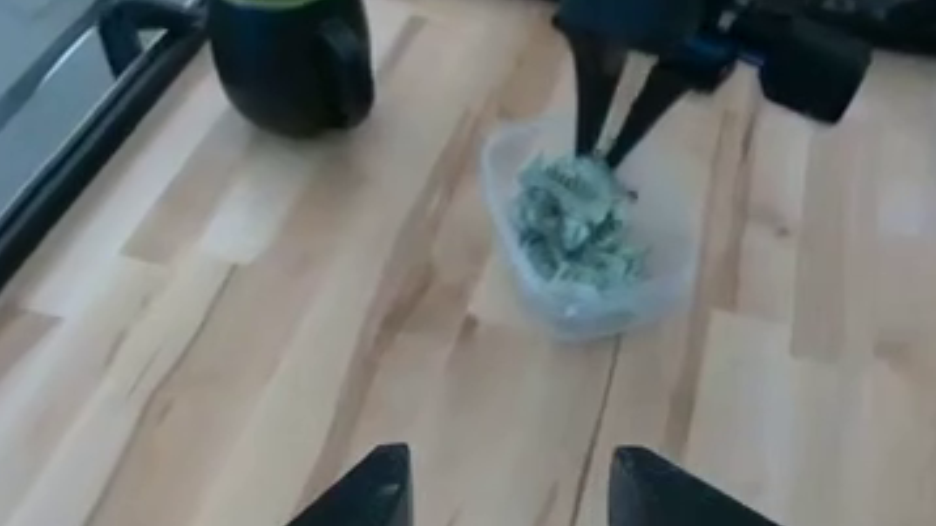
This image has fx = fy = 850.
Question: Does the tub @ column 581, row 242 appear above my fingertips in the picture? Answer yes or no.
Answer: Yes.

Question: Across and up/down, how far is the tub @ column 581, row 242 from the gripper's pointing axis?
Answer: Right: 2.9 in, then down: 2.4 in.

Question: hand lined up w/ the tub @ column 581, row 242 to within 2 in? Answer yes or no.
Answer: No.

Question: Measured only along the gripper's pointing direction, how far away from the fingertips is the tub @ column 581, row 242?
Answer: 15.1 in.

